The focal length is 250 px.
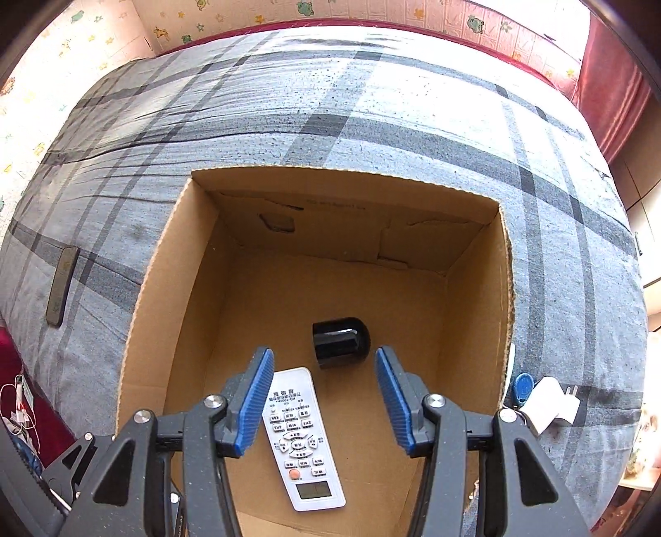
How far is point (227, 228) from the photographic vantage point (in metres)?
0.211

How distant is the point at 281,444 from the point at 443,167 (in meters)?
0.344

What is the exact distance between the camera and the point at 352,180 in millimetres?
141

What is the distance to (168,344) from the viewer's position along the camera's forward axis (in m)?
0.147

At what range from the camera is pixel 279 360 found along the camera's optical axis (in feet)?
0.707

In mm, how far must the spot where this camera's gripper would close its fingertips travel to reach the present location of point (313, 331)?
62

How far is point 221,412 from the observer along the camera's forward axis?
2.78 inches

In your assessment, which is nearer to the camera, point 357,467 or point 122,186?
point 357,467

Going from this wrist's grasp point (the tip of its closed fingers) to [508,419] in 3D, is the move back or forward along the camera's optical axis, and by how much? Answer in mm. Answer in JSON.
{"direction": "back", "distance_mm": 69}

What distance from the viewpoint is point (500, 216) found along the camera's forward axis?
0.398 feet

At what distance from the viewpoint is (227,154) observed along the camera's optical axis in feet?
1.007

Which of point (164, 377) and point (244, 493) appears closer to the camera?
point (164, 377)

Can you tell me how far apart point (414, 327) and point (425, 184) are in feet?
0.424

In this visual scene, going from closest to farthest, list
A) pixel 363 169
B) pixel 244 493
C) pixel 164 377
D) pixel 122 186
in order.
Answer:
pixel 164 377, pixel 244 493, pixel 363 169, pixel 122 186

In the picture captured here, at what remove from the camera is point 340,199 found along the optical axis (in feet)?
0.518

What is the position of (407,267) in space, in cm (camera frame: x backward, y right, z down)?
(-23.0, 7.7, -1.8)

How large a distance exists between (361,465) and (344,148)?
0.346 metres

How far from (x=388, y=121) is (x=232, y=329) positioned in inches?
13.25

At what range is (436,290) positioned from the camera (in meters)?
0.223

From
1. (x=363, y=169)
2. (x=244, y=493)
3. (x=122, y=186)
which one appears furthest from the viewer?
(x=122, y=186)

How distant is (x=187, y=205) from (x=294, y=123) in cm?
24.2

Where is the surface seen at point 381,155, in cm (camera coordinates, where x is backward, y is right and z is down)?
(-27.8, 6.8, -16.1)

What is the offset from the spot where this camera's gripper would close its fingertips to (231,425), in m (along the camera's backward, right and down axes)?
(0.062, -0.031, 0.007)

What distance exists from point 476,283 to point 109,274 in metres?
0.426

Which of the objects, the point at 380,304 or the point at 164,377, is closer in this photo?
the point at 164,377

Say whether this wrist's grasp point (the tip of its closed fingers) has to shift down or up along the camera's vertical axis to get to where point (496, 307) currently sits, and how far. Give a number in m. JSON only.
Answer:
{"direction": "up", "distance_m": 0.025}

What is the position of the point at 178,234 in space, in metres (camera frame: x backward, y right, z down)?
(-0.150, -0.100, -0.036)
